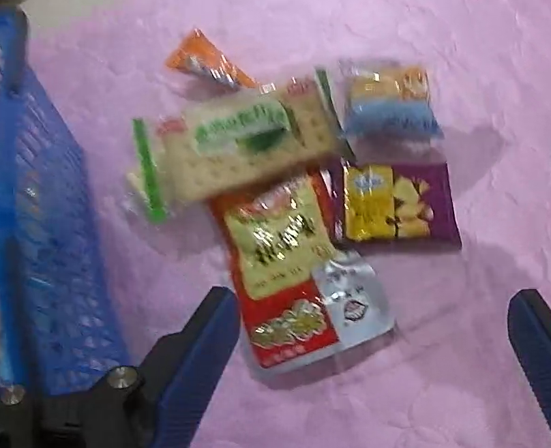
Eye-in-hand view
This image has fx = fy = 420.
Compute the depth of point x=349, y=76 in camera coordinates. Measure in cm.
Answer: Somewhere near 27.2 cm.
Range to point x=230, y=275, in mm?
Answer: About 244 mm from the camera.
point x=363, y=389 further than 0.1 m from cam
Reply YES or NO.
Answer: YES
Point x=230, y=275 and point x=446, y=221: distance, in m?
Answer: The distance is about 0.130 m.
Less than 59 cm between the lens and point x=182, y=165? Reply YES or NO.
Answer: YES
